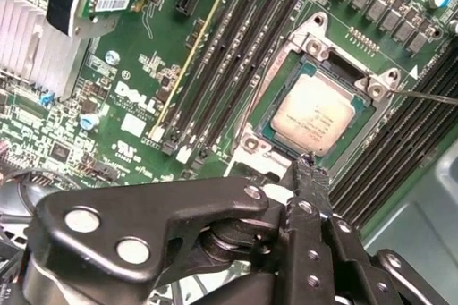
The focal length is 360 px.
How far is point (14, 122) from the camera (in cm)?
23.0
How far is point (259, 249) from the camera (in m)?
0.114
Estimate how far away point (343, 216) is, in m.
0.261
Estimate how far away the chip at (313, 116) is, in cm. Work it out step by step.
Physical size ≈ 4.6 cm
Edges: (293, 146), (335, 84)
Size in pixels = sqrt((335 - 293)^2 + (146 - 84)^2) = 75 px
Distance from the camera = focal length * physical size / size in pixels = 360 * 4.6 / 75 = 22.1 cm
